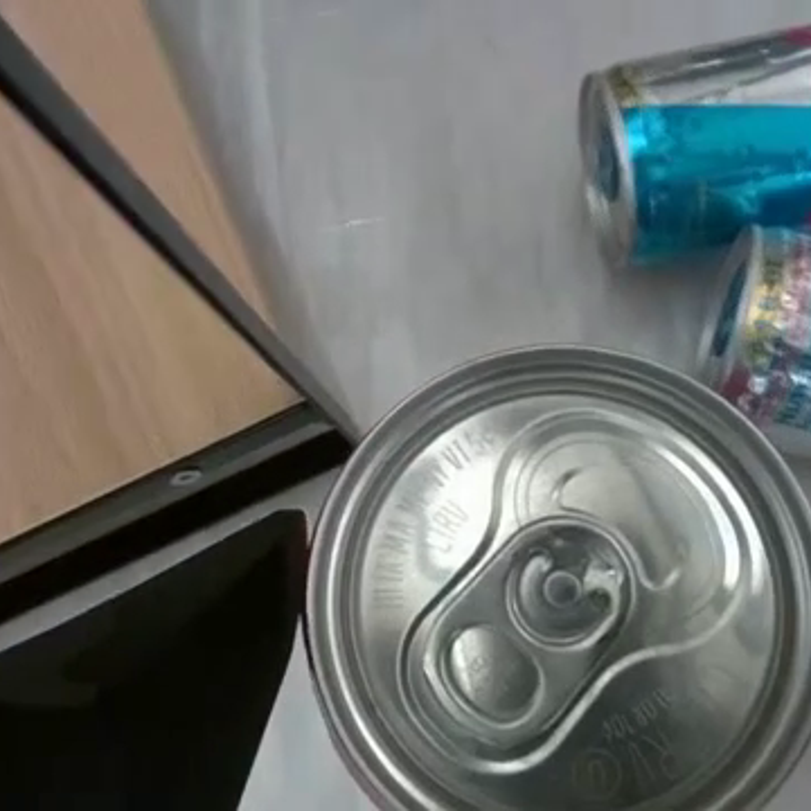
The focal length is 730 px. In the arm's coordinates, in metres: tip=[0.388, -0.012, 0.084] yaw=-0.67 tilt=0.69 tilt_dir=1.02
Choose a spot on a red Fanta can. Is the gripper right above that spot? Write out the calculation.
Red Fanta can: pixel (566, 598)
Going straight down, the gripper lands at: (531, 540)
Offset right in the picture ≈ 0.004 m
Offset up in the picture ≈ -0.011 m
Picture right, in the arm's axes = (cos(yaw), sin(yaw)) = (cos(-0.67), sin(-0.67)) = (0.784, -0.621)
Picture up, in the arm's axes = (-sin(yaw), cos(yaw)) = (0.621, 0.784)
Move = offset right × picture right + offset up × picture up = 0.004 × (0.784, -0.621) + (-0.011) × (0.621, 0.784) = (-0.004, -0.011) m
Target = tip + move = (0.388, -0.012) + (-0.004, -0.011) = (0.384, -0.023) m
Length of the move = √((-0.004)² + (-0.011)²) = 0.012 m
Lined up (within 0.02 m)? 0.012 < 0.02, so yes
